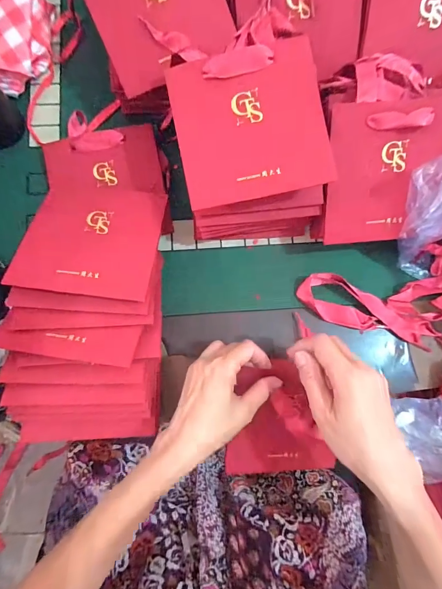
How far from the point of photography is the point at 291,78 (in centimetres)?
29.9

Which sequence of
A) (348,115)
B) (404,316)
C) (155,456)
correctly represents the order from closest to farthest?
(155,456) < (348,115) < (404,316)

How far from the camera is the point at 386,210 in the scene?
35.8 cm

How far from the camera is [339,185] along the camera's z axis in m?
0.358

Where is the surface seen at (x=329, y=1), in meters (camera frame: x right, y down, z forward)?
(0.120, -0.325, 0.354)

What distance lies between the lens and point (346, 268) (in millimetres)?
424

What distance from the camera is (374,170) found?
1.128ft

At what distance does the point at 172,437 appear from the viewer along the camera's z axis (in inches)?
11.34

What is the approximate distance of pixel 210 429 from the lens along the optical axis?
0.286 meters

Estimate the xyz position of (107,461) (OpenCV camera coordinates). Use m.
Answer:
(-0.155, 0.228, 0.435)

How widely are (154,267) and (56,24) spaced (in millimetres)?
385

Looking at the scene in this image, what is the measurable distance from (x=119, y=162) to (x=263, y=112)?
195mm

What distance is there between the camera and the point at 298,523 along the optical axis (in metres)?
0.417

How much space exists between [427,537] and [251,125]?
15.63 inches

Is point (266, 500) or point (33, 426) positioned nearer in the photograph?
point (33, 426)

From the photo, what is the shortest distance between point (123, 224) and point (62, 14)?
0.341 metres

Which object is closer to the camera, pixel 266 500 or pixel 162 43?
pixel 162 43

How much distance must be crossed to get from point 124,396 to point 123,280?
12.3 cm

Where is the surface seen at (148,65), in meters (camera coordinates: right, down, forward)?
(-0.079, -0.249, 0.347)

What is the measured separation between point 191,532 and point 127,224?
14.81 inches

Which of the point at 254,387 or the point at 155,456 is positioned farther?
the point at 254,387

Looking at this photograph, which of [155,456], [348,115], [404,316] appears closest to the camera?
[155,456]

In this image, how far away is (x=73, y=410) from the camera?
13.62 inches
